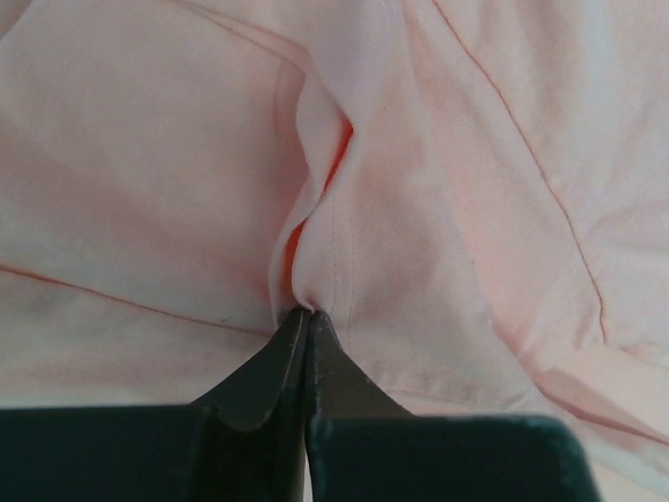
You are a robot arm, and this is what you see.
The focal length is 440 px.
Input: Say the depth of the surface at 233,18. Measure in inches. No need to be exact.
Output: approx. 4 inches
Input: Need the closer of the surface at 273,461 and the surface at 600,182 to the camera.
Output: the surface at 273,461
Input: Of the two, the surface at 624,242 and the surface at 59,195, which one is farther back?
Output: the surface at 624,242
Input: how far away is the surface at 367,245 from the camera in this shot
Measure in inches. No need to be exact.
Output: approx. 6 inches
